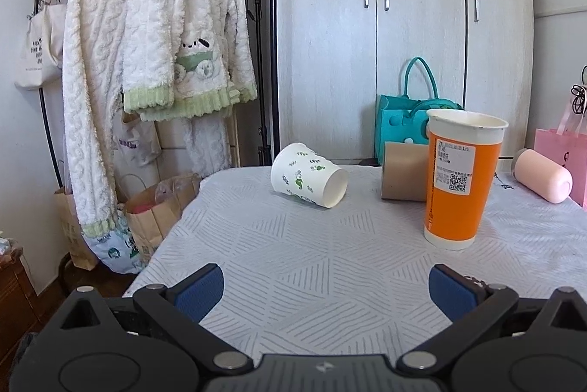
the white leaf-printed cup seen at 308,175 measured length: 10 cm.
depth reading for the tall orange cup seen at 463,180: 28 cm.
the white leaf-printed cup seen at 308,175 depth estimate: 39 cm.
the white leaf-printed cup seen at 308,175_width: 6 cm.
direct distance the white leaf-printed cup seen at 308,175–the tall orange cup seen at 463,180: 19 cm.
